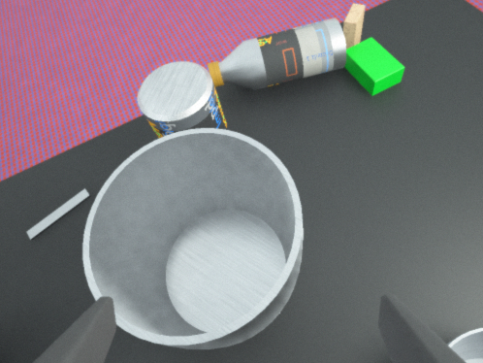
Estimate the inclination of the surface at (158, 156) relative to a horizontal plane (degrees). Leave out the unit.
90
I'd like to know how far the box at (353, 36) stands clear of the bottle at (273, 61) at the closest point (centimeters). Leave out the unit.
0.7
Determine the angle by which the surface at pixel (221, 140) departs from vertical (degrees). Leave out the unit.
0
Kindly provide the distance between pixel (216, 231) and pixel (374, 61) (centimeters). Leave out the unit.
26.8
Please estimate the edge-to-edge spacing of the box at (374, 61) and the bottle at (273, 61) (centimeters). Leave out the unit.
0.5
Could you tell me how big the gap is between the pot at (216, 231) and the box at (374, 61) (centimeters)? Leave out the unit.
19.0
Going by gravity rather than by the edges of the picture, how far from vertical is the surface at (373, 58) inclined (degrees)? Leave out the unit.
90
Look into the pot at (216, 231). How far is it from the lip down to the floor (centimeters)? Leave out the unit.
12.3
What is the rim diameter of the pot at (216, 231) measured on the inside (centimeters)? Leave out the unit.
14.4
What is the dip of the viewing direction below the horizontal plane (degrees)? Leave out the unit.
61
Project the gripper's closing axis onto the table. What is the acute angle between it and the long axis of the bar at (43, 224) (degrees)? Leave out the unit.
40
